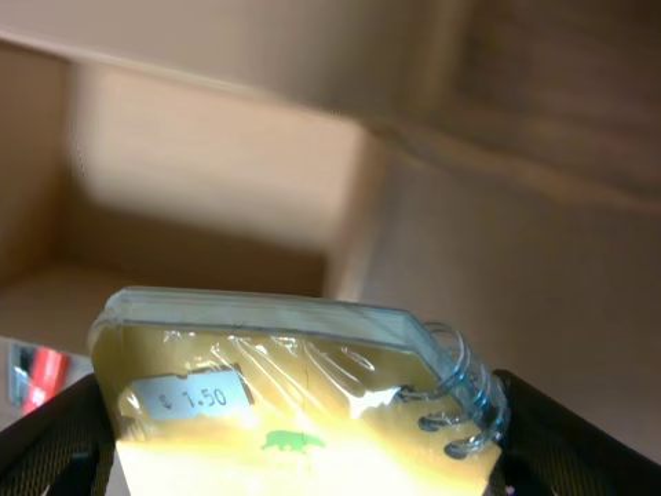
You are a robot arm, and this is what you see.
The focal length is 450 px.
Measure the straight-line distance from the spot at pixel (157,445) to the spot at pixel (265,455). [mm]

23 millimetres

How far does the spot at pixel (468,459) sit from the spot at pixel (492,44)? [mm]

240 millimetres

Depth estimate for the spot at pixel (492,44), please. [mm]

260 millimetres

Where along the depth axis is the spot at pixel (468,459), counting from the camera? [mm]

89 millimetres

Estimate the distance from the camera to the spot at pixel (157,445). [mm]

91 millimetres

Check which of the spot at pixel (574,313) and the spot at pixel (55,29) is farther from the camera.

the spot at pixel (574,313)

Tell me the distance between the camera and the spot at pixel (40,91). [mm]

230 millimetres

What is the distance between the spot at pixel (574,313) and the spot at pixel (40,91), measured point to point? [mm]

354 millimetres

